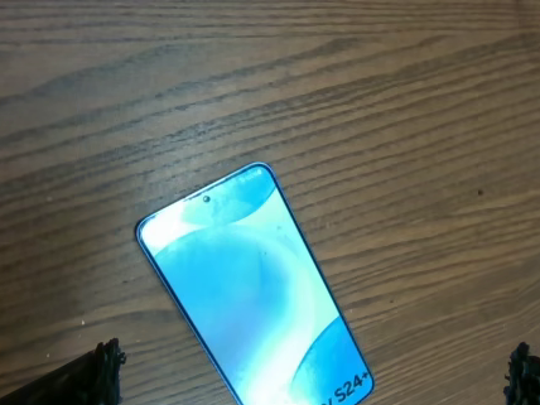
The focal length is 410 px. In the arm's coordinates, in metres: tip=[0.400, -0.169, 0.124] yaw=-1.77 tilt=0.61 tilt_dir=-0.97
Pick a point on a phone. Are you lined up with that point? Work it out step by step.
Phone: at (222, 240)
Where the gripper would land if lowered vertically: (206, 286)
Gap right in the image ≈ 0.008 m
Gap up in the image ≈ 0.024 m
Image right, in the arm's axes = (cos(yaw), sin(yaw)) = (cos(-1.77), sin(-1.77)) = (-0.198, -0.980)
Image up, in the arm's axes = (-sin(yaw), cos(yaw)) = (0.980, -0.198)
Move = gap right * image right + gap up * image up = 0.008 * (-0.198, -0.980) + 0.024 * (0.980, -0.198) = (0.022, -0.013) m
Goal = tip + move = (0.400, -0.169) + (0.022, -0.013) = (0.422, -0.182) m
Length of the move = sqrt(0.022^2 + (-0.013)^2) = 0.026 m
Lined up (within 0.02 m)? 0.026 >= 0.02, so no
